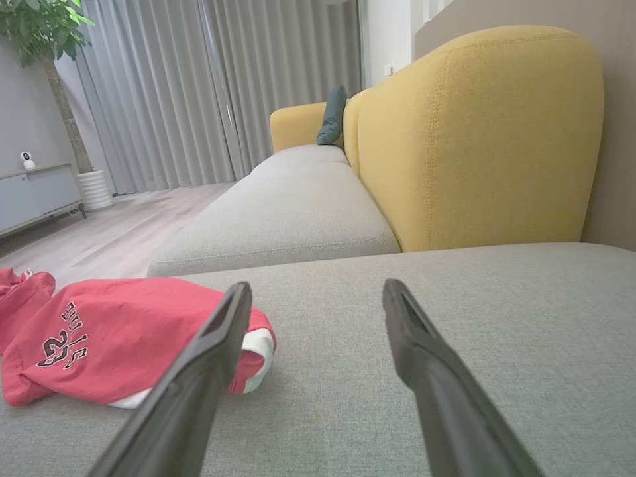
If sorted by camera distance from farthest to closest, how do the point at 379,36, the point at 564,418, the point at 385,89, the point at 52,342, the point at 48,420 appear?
1. the point at 379,36
2. the point at 385,89
3. the point at 52,342
4. the point at 48,420
5. the point at 564,418

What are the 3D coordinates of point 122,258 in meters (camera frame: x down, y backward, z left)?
(0.108, -1.769, 1.076)

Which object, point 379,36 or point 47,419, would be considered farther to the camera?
point 379,36

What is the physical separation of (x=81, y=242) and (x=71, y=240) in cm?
17.3

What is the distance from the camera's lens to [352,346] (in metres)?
0.280

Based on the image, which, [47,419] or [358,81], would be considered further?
[358,81]

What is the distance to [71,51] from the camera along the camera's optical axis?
275.2 cm

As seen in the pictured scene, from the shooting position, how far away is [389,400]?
8.88 inches

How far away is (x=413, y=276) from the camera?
0.396 m

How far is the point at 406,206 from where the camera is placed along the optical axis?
669 millimetres

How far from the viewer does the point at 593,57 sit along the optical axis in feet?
1.674

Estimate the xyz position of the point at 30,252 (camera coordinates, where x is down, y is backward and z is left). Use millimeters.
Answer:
(88, -2105, 1923)

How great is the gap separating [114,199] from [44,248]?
1.660 metres

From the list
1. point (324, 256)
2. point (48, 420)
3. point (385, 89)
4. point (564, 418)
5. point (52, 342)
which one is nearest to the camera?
point (564, 418)

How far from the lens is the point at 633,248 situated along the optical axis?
1.679ft

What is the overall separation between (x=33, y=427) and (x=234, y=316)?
279 millimetres

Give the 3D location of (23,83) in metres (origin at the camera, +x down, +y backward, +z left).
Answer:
(-1.325, -2.742, 2.510)

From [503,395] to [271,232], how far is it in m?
0.562

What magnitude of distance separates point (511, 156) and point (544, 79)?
116mm

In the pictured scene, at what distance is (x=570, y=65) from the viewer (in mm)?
505

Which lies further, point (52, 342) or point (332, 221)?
point (332, 221)

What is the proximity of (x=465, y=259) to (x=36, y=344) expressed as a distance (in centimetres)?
49.6

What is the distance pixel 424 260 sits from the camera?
453mm
